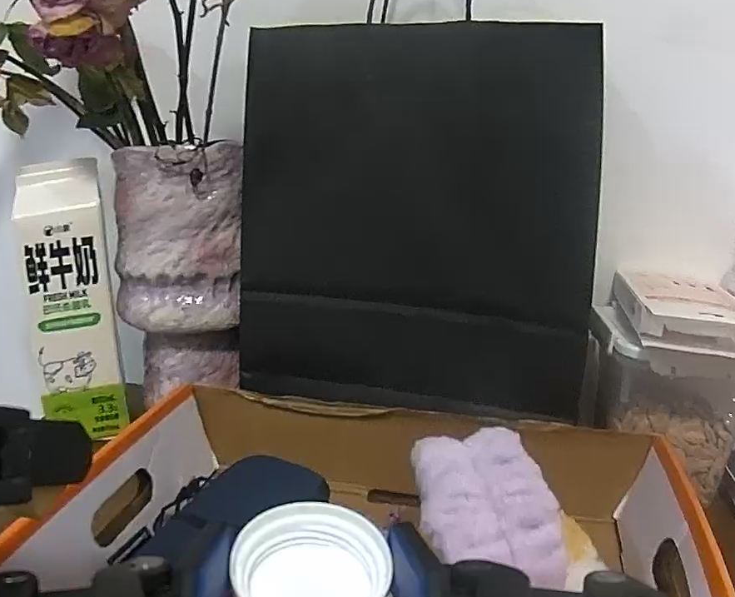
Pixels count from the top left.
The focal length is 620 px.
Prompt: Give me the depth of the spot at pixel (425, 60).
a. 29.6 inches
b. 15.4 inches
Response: b.

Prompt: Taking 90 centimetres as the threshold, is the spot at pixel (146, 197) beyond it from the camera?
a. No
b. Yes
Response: a.

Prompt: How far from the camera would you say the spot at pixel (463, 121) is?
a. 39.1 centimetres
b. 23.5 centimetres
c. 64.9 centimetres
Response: a.

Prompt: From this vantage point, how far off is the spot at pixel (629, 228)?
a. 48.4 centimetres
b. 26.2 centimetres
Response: a.

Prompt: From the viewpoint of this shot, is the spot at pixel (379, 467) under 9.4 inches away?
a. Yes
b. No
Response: b.

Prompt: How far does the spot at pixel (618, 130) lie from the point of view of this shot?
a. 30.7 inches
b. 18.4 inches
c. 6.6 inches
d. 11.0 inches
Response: b.

